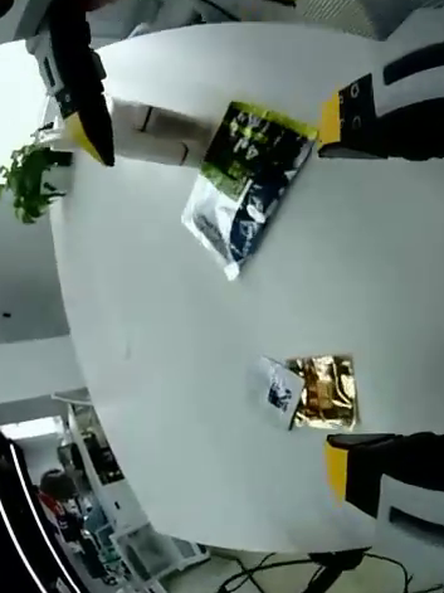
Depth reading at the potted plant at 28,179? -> 76.9 cm
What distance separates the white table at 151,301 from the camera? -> 40.4 cm
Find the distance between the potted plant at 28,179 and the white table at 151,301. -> 87.9 cm
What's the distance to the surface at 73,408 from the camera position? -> 196.9 cm
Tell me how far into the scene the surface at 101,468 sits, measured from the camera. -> 237.0 cm
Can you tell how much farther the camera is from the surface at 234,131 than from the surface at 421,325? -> 9.7 cm
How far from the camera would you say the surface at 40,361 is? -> 232.8 cm
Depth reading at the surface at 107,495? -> 149.4 cm
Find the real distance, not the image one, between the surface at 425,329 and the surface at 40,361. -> 309.3 cm
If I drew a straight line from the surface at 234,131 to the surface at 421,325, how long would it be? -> 24.1 cm
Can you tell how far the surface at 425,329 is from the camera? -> 13.6 cm
